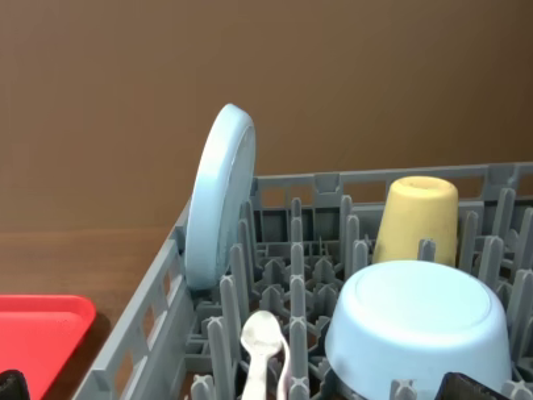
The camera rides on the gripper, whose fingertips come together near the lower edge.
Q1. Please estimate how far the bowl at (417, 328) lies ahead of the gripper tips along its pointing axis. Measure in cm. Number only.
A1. 13.3

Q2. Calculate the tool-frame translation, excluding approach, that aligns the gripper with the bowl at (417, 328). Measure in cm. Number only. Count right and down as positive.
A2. (+10.7, +8.1)

